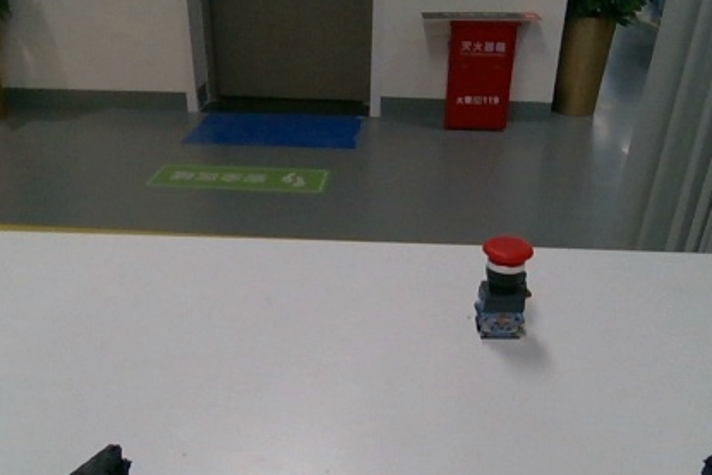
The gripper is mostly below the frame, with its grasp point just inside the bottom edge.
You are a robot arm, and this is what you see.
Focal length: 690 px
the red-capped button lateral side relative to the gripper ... Right
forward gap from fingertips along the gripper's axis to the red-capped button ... 15 inches
